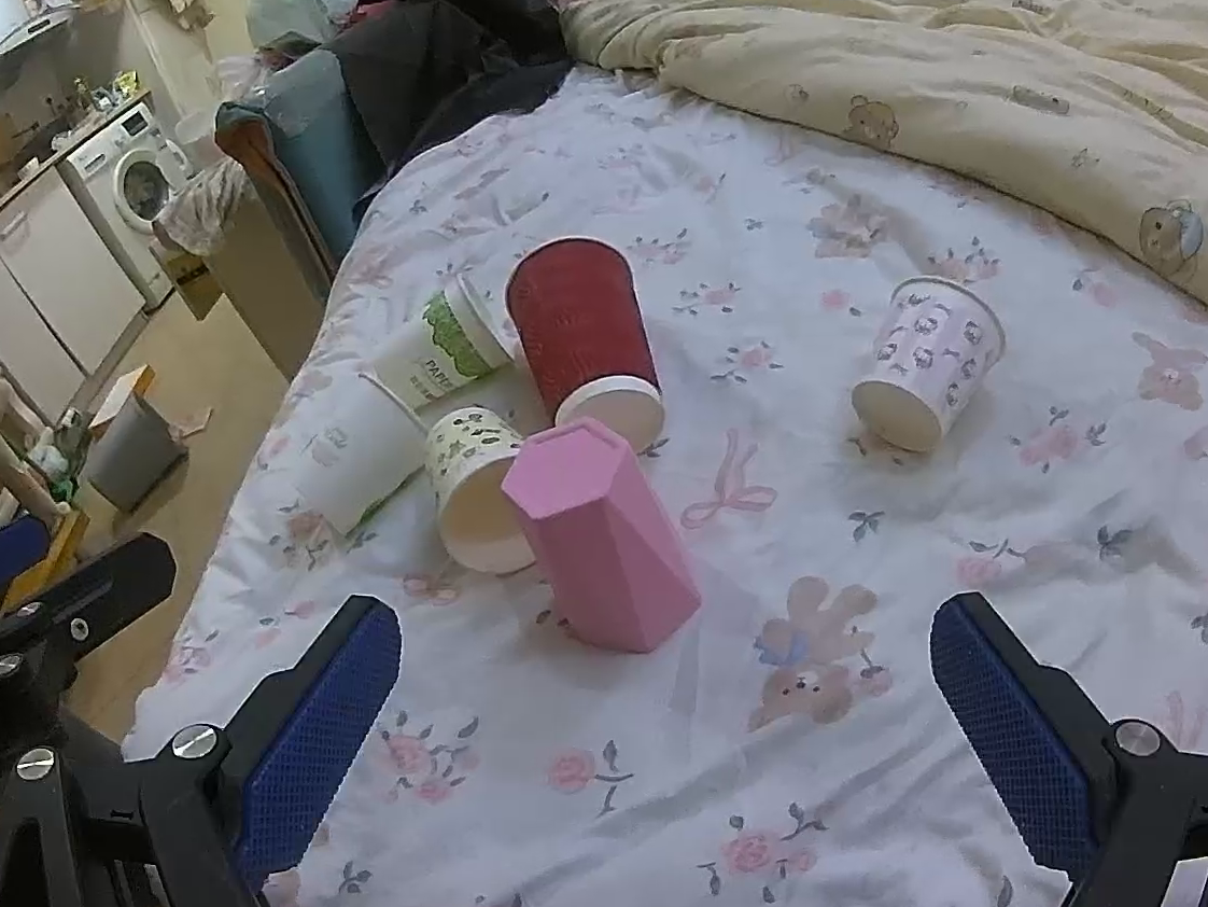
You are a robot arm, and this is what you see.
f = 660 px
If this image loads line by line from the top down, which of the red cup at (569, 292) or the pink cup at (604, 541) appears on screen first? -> The red cup.
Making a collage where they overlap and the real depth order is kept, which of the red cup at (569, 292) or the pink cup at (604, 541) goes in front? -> The pink cup.
